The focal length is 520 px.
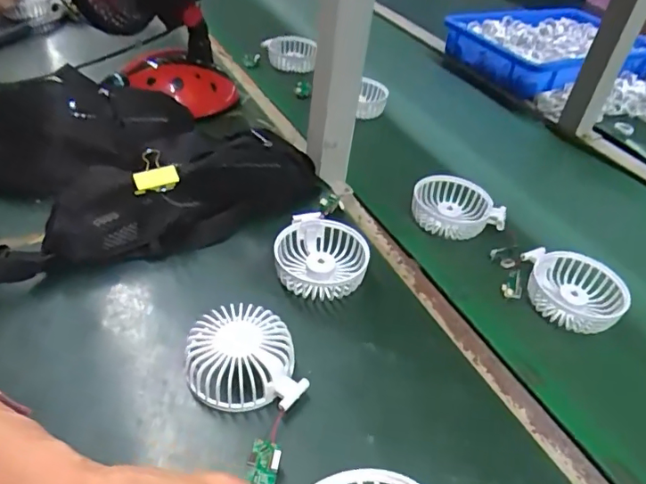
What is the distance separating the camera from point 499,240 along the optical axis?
1.896ft

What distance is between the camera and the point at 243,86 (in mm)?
805

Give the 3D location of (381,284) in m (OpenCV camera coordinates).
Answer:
(0.057, 0.042, 0.505)

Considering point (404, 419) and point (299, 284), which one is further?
point (299, 284)

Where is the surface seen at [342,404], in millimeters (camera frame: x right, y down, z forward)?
(15, 129, 409)

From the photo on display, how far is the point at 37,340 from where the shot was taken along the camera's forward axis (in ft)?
1.531

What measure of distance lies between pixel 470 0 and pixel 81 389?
155.6cm

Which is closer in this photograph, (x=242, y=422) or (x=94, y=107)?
(x=242, y=422)

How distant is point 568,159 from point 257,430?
617 millimetres

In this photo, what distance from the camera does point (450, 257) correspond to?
0.572 m

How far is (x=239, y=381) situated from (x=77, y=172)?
0.320 m

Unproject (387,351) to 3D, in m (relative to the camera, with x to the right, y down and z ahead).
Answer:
(0.056, 0.095, 0.450)

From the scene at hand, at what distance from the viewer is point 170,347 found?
0.481 meters

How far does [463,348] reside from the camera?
457 mm

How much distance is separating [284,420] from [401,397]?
96mm

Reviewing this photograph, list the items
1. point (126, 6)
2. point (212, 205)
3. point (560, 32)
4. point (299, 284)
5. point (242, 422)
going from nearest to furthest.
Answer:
point (242, 422), point (299, 284), point (212, 205), point (126, 6), point (560, 32)

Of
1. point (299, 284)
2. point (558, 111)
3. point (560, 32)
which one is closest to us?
point (299, 284)

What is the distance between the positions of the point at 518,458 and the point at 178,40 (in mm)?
845

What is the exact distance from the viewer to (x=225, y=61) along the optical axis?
876 mm

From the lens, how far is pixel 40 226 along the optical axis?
537 millimetres

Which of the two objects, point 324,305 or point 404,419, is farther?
point 324,305

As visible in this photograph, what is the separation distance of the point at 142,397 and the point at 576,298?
1.389 ft

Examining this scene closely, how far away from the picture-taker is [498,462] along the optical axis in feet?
1.233
